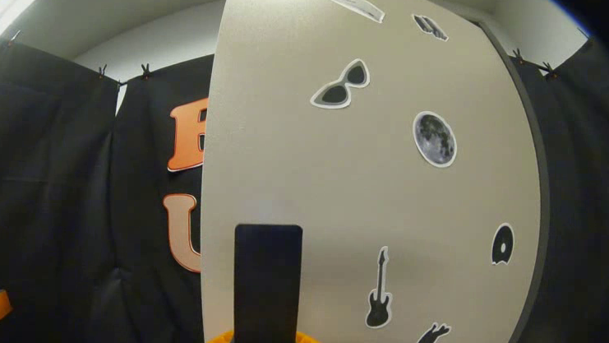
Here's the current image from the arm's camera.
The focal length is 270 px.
Q1. Would the surface at 102,289 be more than 30 cm from the camera in this shot?
A1. Yep

Q2. What's the distance to the flat dark door handle near 266,305 from the camera position? Roughly is fine.
A2. That's 11 cm.

Q3. What's the camera depth reading for the surface at 400,318? Roughly is fine.
A3. The camera is 15 cm from the surface at 400,318.

Q4. Is distance camera to the surface at 305,34 smaller than 9 cm?
A4. Nope

Q5. How far does the surface at 242,95 lie from the point of view of this shot? Roughly is fine.
A5. About 18 cm.

Q6. Is the surface at 429,92 in excess of 10 cm from the lens?
A6. Yep

Q7. does the camera sit more than 9 cm from the surface at 226,185
A7. Yep

